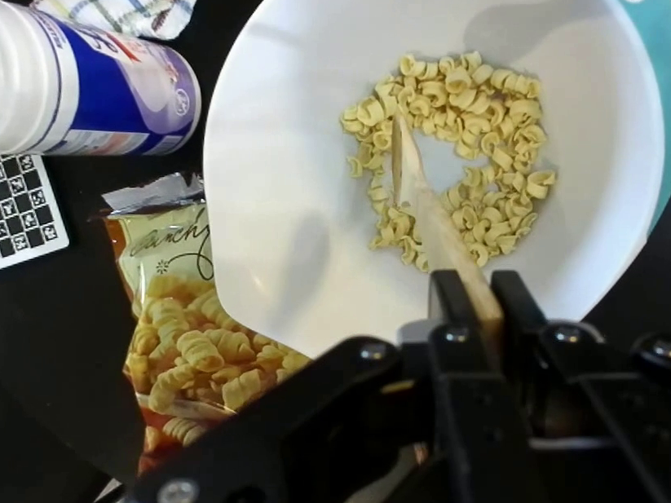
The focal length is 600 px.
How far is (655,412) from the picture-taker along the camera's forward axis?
9.2cm

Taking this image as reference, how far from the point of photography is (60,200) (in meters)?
0.68

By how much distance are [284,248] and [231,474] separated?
14.86 inches

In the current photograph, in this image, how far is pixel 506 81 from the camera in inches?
18.04

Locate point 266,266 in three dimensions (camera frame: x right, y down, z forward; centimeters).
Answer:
(-5.1, 1.2, 45.1)

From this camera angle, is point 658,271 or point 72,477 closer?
point 658,271

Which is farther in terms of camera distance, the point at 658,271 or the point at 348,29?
the point at 658,271

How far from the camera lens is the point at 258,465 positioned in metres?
0.09

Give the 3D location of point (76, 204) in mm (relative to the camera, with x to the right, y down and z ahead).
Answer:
(-280, -51, 670)

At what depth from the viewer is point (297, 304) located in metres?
0.45

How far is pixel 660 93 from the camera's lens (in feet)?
1.03

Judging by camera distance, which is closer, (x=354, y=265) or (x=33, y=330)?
(x=354, y=265)

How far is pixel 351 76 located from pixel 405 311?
7.56 inches

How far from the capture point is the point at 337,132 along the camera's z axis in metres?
0.50

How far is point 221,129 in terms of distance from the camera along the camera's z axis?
421mm

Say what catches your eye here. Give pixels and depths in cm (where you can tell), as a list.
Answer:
- slotted wooden spoon [447, 238]
- snack bag [198, 348]: 55.4 cm

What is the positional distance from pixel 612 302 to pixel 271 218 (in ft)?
0.95

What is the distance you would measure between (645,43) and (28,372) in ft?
2.36
